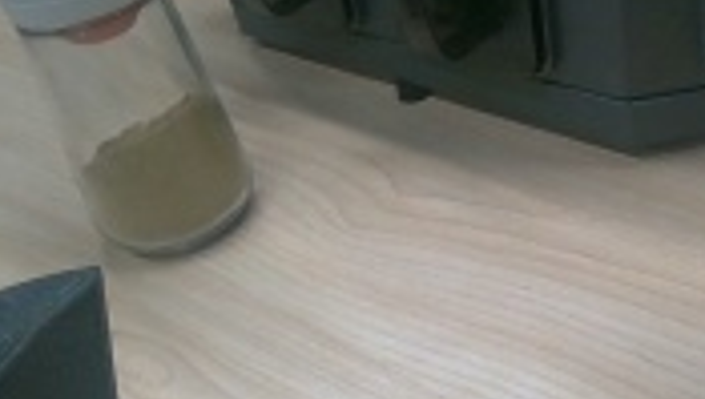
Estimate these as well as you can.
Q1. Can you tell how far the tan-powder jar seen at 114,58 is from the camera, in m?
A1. That's 0.336 m.

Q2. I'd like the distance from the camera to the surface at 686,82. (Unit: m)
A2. Maybe 0.346 m.

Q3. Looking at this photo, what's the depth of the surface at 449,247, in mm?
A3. Its depth is about 365 mm.

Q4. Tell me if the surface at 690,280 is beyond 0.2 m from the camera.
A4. Yes.

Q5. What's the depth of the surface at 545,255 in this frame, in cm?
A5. Approximately 34.5 cm.

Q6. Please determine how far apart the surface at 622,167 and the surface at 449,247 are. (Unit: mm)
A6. It comes to 89 mm.

